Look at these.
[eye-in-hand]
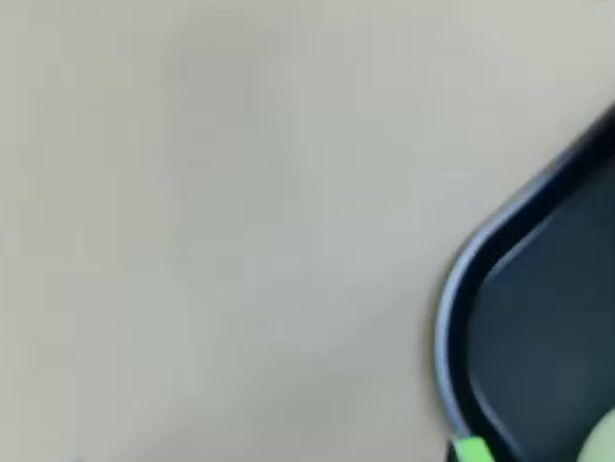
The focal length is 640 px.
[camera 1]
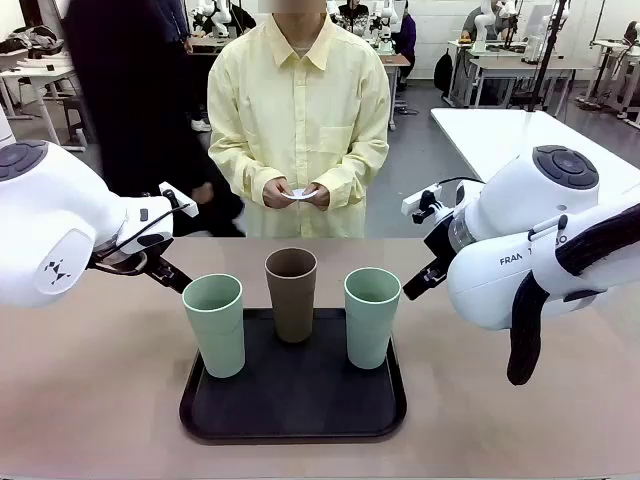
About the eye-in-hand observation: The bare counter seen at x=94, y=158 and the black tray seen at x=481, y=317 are 16.9 centimeters apart.
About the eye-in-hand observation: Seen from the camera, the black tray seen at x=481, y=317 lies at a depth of 23.6 centimeters.
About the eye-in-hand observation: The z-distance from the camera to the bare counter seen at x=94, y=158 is 26.0 centimeters.
